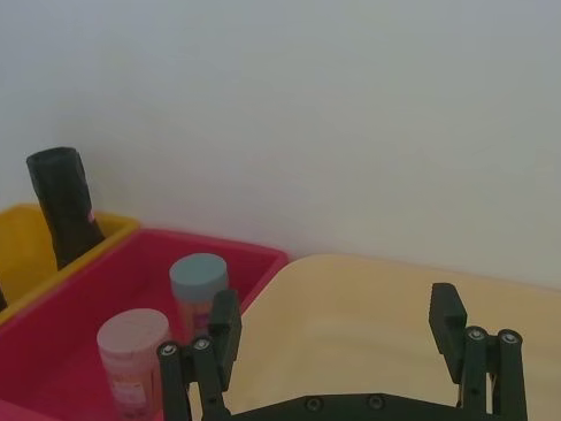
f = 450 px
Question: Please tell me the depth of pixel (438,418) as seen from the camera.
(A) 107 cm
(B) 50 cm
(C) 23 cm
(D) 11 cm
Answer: (D) 11 cm

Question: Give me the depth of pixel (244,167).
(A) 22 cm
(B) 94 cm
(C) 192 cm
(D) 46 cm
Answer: (D) 46 cm

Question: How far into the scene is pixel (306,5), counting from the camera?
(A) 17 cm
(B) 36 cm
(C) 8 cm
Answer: (B) 36 cm

